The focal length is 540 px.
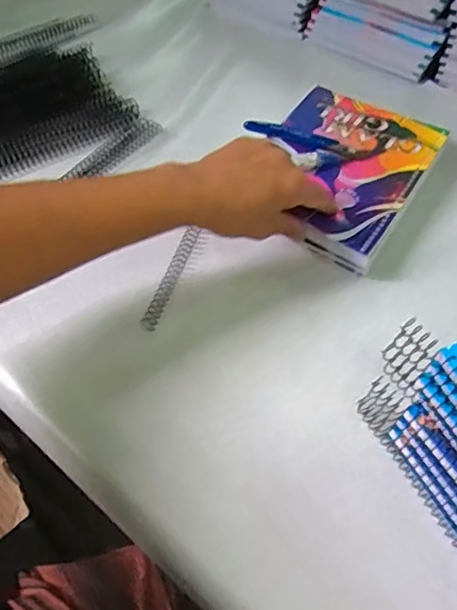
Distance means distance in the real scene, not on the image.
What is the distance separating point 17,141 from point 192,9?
1.081ft

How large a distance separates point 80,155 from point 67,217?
232mm

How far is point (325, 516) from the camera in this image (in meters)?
0.354

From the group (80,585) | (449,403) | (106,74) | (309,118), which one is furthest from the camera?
(106,74)

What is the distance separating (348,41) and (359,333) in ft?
1.307

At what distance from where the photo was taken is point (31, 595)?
1.436 feet

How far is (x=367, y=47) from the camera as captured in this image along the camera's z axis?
2.048ft

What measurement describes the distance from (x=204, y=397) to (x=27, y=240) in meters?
0.168

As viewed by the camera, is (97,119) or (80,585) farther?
(97,119)

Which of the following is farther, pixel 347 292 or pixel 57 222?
pixel 347 292

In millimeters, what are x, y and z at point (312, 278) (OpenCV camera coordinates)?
(70, -23, 457)

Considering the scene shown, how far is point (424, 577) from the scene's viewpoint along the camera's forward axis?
0.332 metres

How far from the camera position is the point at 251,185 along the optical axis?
1.225 ft

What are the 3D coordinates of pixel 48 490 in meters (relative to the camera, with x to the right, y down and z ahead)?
(-0.327, 0.334, 0.981)

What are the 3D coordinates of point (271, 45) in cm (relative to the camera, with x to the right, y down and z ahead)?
(5.6, -33.6, 67.6)

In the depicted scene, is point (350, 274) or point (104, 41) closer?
point (350, 274)

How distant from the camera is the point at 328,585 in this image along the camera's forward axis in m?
0.337

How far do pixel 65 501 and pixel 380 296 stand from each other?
766 mm

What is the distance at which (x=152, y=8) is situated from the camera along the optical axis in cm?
71.8

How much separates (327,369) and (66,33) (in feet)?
1.800

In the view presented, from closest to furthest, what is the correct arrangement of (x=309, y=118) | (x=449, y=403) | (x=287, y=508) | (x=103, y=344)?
(x=449, y=403)
(x=287, y=508)
(x=103, y=344)
(x=309, y=118)

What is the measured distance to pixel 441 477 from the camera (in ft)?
1.096

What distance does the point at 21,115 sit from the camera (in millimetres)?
567
